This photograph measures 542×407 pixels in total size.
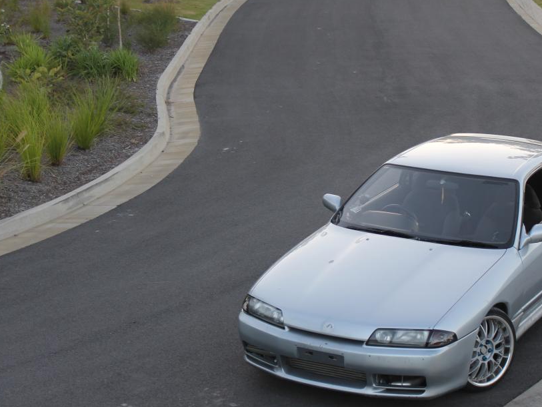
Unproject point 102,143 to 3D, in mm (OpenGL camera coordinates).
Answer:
(-2535, 898, -13515)

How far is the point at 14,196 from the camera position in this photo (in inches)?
441

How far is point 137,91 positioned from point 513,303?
1136cm

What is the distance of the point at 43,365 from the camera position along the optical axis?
22.6 feet

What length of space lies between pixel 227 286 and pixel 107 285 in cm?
115

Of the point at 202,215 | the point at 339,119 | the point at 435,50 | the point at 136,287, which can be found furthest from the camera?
the point at 435,50

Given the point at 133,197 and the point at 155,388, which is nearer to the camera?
the point at 155,388

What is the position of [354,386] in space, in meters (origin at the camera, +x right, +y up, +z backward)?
(0.56, -1.22, -5.97)

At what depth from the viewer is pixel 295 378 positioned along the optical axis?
616 cm

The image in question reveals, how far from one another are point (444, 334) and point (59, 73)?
40.1 ft

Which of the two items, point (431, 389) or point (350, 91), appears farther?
point (350, 91)

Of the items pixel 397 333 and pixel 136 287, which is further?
pixel 136 287

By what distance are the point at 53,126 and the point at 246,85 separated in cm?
595

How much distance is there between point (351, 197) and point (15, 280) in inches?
136

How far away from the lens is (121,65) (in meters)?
17.2

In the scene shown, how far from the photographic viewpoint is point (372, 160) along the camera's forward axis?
1233 centimetres

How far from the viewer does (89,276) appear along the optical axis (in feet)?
28.8

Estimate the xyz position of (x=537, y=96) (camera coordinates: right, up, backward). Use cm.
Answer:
(476, 191, -1580)

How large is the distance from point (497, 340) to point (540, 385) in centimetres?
44

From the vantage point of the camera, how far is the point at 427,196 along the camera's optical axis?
7354 mm

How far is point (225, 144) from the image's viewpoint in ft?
45.0

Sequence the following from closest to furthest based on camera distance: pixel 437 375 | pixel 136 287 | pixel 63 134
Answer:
pixel 437 375 → pixel 136 287 → pixel 63 134

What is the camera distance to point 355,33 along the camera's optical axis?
22137 millimetres
